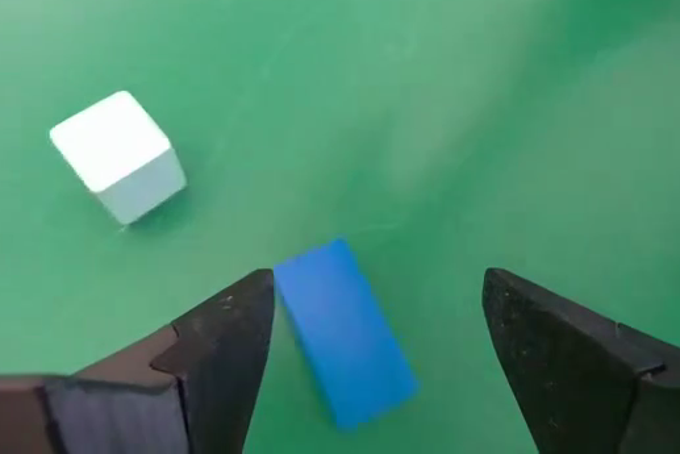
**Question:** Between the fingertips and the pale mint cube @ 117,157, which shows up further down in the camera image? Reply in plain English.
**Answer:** The fingertips are further down in the camera image.

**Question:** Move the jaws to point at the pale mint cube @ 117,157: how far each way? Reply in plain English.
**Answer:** Slide 3.2 inches to the left and 1.1 inches up.

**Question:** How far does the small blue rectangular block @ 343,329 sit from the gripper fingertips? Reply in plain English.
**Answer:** Around 1.7 inches, I'd say.

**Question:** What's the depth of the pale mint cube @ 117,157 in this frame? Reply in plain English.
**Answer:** 5.4 inches or so.

